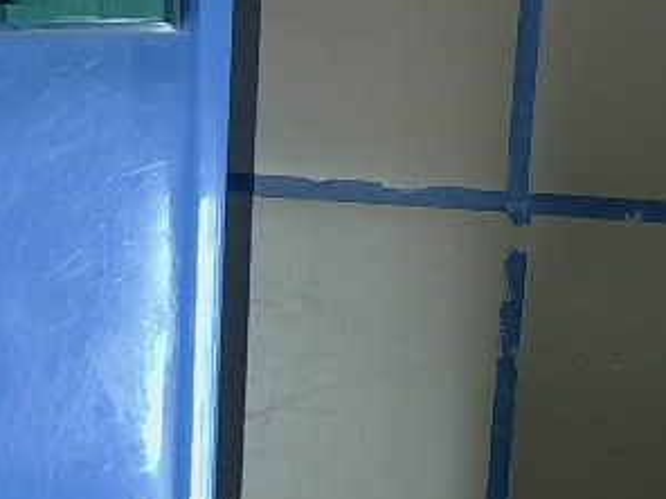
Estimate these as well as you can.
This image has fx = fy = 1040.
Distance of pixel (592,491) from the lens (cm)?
48.5 centimetres
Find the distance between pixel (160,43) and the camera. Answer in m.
0.480 metres
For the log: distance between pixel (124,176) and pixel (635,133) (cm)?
23.4 centimetres
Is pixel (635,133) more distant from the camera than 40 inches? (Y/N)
N
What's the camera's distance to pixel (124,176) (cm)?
48.8 centimetres
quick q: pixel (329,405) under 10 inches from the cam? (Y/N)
N
